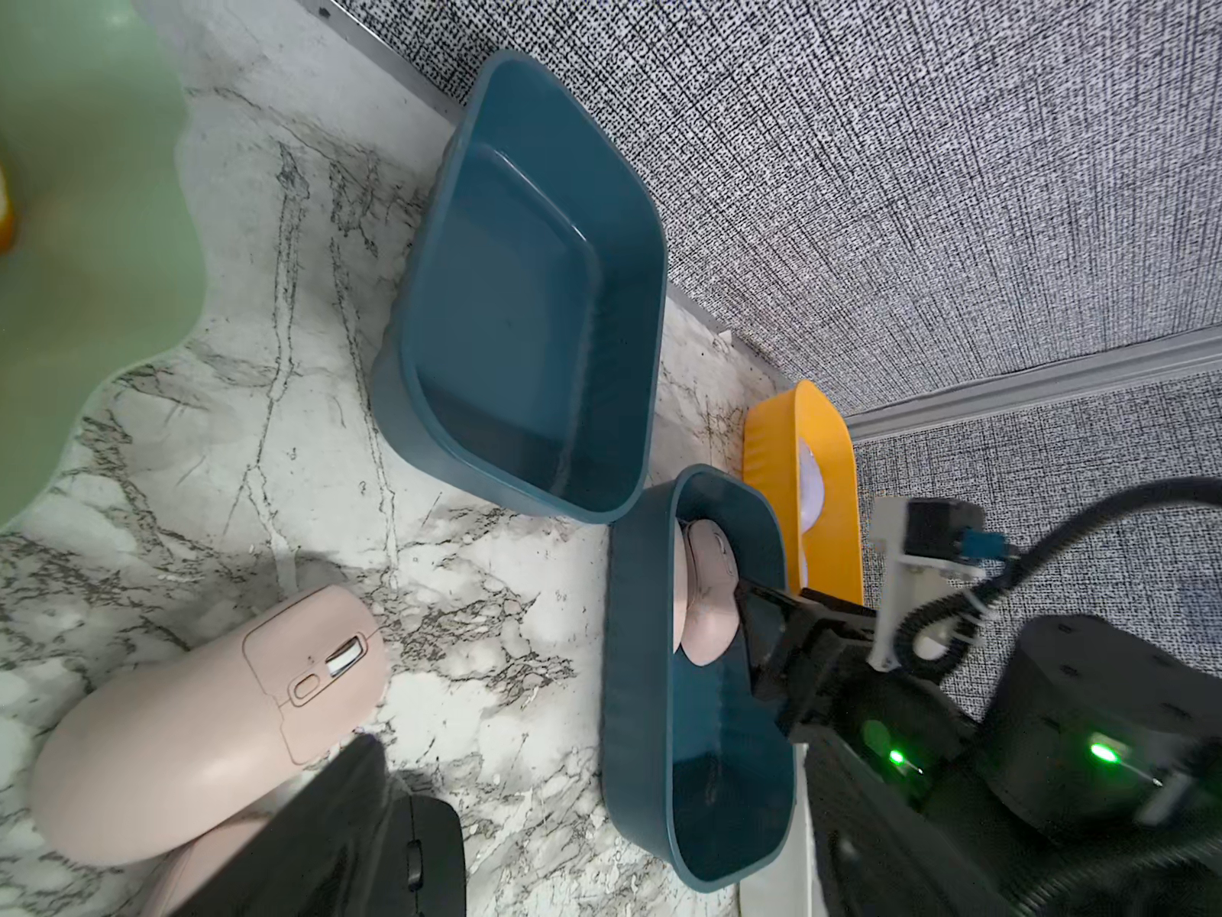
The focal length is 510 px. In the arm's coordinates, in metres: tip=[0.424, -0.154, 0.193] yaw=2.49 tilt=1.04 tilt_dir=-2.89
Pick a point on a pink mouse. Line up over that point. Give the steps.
Pink mouse: pixel (195, 730)
Spot straight below the gripper: (303, 691)
Error right in the picture ≈ -0.031 m
Error up in the picture ≈ -0.009 m
Picture right, in the arm's axes = (cos(yaw), sin(yaw)) = (cos(2.49), sin(2.49)) = (-0.795, 0.606)
Picture up, in the arm's axes = (-sin(yaw), cos(yaw)) = (-0.606, -0.795)
Move = error right * picture right + error up * picture up = -0.031 * (-0.795, 0.606) + (-0.009) * (-0.606, -0.795) = (0.030, -0.012) m
Goal = tip + move = (0.424, -0.154) + (0.030, -0.012) = (0.454, -0.166) m
Distance to move = sqrt(0.030^2 + (-0.012)^2) = 0.032 m
Already lined up (within 0.02 m)? 0.032 >= 0.02, so no
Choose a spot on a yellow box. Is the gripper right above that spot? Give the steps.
Yellow box: pixel (796, 415)
Spot straight below the gripper: (303, 691)
Error right in the picture ≈ 0.390 m
Error up in the picture ≈ 0.197 m
Picture right, in the arm's axes = (cos(yaw), sin(yaw)) = (cos(2.49), sin(2.49)) = (-0.795, 0.606)
Picture up, in the arm's axes = (-sin(yaw), cos(yaw)) = (-0.606, -0.795)
Move = error right * picture right + error up * picture up = 0.390 * (-0.795, 0.606) + 0.197 * (-0.606, -0.795) = (-0.429, 0.080) m
Goal = tip + move = (0.424, -0.154) + (-0.429, 0.080) = (-0.005, -0.074) m
Distance to move = sqrt((-0.429)^2 + 0.080^2) = 0.436 m
Lined up (within 0.02 m)? 0.436 >= 0.02, so no
